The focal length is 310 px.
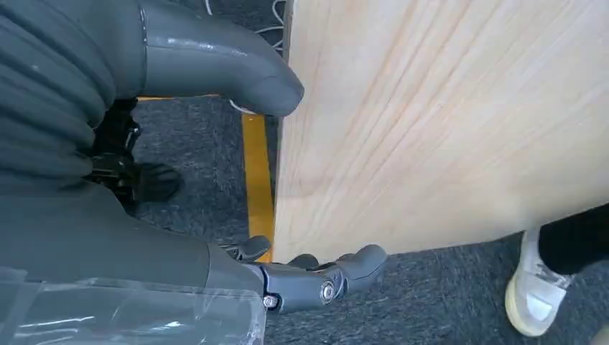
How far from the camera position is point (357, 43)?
133mm

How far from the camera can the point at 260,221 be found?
749 mm

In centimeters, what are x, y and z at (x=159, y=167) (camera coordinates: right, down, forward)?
(-34.6, -1.8, 73.9)

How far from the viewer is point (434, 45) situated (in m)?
0.14

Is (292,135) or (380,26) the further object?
(292,135)

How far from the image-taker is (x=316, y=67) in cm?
14.2

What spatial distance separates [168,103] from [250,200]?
1.132ft

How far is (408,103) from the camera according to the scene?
0.18 metres

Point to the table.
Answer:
(444,122)

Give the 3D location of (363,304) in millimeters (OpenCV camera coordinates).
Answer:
(132, 296, 707)

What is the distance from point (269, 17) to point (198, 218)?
70.2 cm

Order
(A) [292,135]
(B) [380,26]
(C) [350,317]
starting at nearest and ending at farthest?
(B) [380,26]
(A) [292,135]
(C) [350,317]

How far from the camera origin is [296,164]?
0.23 meters

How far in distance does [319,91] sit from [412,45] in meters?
0.05

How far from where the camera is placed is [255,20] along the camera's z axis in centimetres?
100.4

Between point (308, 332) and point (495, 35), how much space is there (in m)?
0.66

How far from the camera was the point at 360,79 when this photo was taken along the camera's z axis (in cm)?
15.5

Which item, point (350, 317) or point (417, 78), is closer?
point (417, 78)
